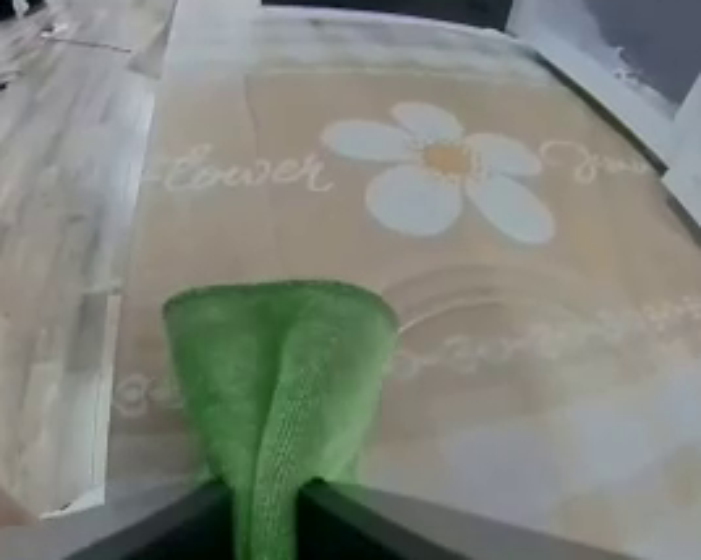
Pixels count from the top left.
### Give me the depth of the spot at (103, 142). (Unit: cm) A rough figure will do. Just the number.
144

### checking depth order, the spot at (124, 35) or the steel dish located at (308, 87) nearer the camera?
No steel dish in this image

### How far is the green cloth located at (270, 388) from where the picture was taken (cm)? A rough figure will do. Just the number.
11

